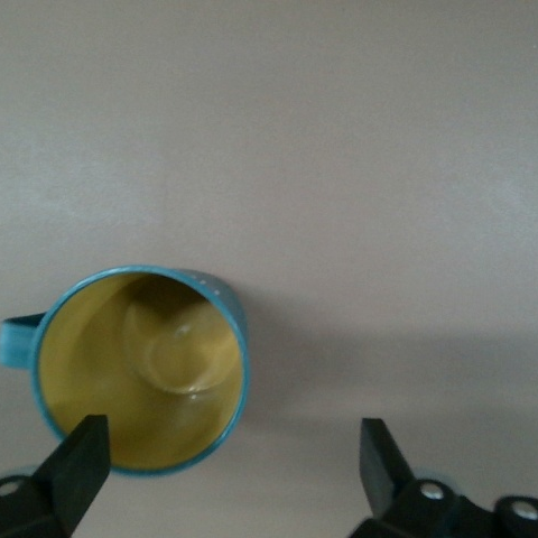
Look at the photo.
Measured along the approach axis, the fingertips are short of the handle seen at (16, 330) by 1.0 inches.
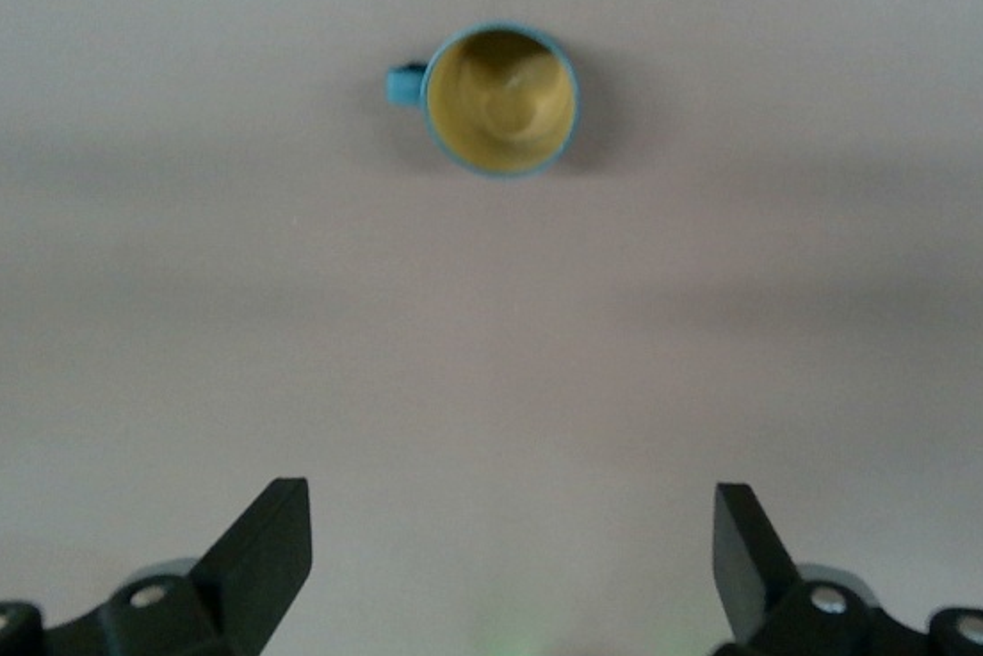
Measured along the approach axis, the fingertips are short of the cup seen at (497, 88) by 12.2 inches.
